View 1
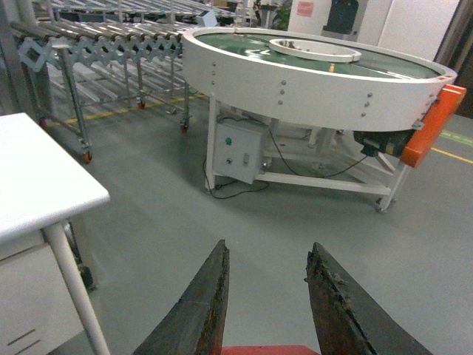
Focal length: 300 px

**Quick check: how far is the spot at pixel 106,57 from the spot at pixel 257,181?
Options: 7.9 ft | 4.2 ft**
4.2 ft

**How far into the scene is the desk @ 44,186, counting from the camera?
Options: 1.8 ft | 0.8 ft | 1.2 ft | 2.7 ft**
1.8 ft

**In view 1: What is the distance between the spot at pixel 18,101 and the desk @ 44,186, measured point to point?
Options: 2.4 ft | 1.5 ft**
2.4 ft

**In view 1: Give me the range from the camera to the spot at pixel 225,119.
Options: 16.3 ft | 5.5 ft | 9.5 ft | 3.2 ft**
5.5 ft

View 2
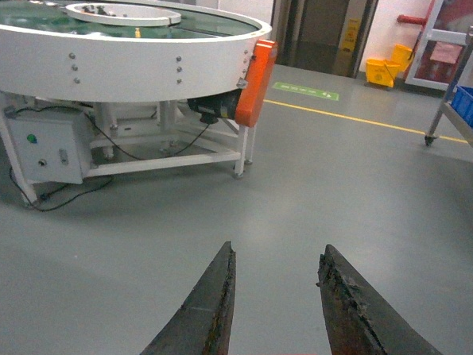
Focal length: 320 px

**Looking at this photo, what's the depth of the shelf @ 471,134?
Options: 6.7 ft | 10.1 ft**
6.7 ft

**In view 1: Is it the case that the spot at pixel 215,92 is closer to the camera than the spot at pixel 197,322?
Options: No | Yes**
No

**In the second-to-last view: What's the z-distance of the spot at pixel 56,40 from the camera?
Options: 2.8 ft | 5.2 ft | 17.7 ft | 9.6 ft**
5.2 ft

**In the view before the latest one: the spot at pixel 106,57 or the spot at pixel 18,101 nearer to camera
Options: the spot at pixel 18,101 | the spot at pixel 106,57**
the spot at pixel 18,101

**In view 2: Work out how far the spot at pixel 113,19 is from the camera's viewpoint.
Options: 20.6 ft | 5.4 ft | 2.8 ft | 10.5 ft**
5.4 ft

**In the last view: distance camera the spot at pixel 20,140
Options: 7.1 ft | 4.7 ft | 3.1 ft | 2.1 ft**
4.7 ft

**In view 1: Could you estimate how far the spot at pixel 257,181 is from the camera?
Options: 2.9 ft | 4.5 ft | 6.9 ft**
6.9 ft

